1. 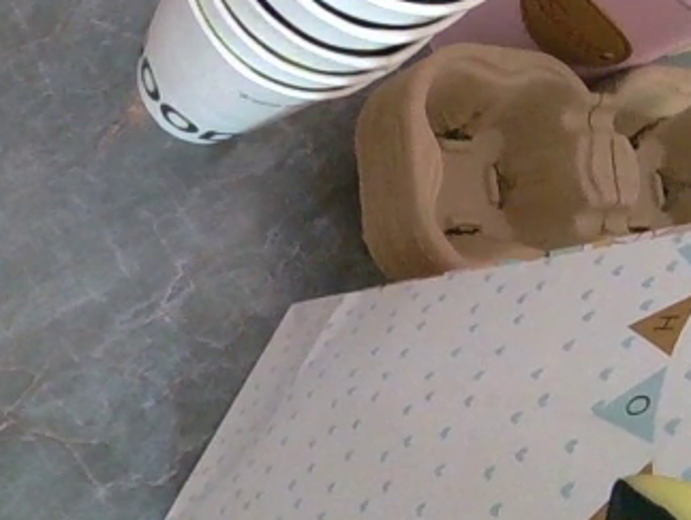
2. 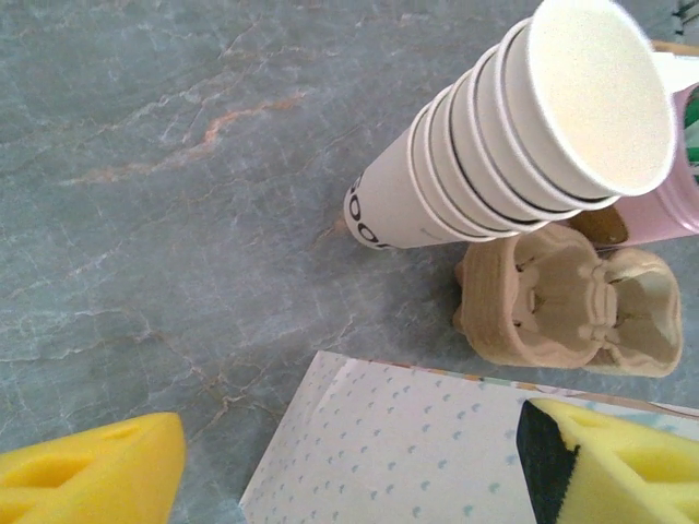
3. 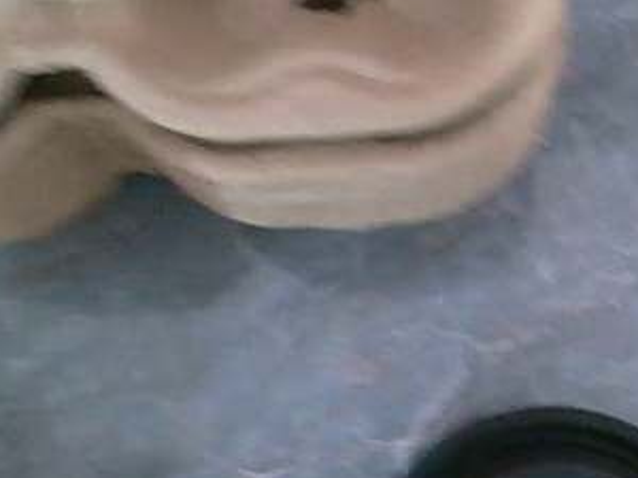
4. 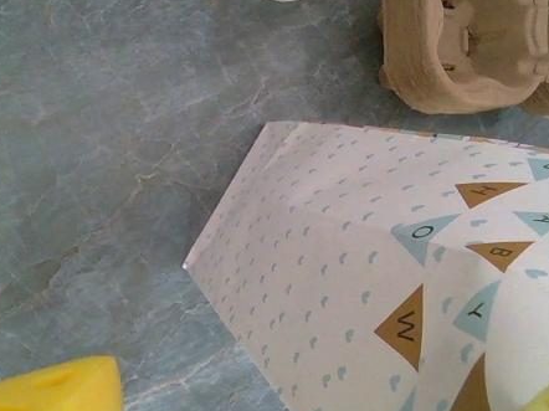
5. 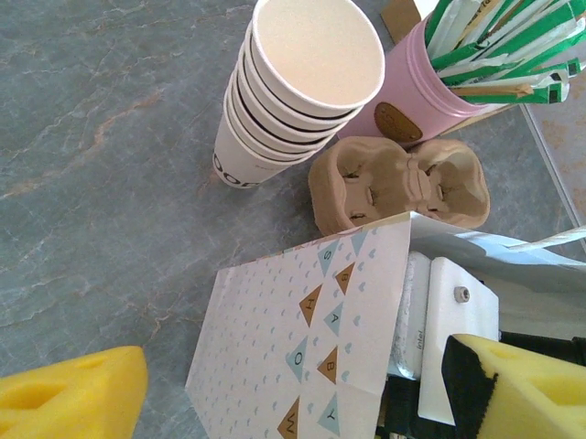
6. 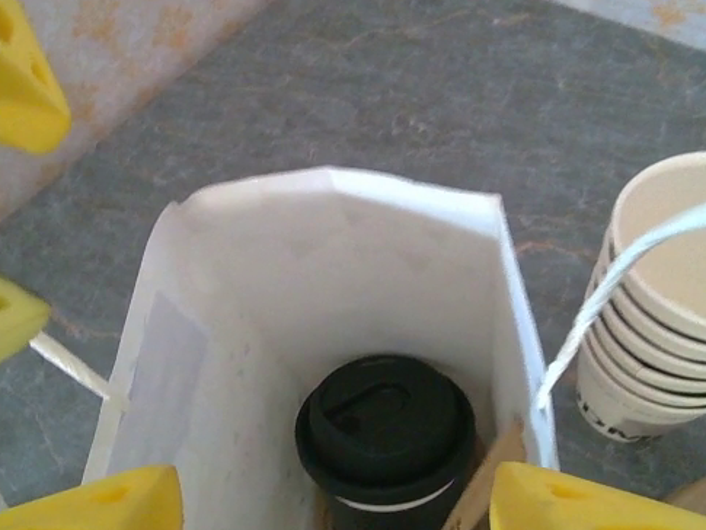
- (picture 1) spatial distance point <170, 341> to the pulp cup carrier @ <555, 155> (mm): 192
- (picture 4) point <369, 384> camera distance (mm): 105
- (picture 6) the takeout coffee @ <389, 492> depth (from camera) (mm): 249
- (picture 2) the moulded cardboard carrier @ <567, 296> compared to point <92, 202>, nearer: point <92, 202>
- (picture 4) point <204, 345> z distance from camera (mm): 324
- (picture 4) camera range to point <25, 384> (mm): 78
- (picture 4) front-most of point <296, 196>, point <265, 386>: point <296, 196>
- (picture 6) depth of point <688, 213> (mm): 238
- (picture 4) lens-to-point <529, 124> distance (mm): 436
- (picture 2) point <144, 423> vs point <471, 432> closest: point <144, 423>
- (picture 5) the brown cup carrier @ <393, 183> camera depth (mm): 384
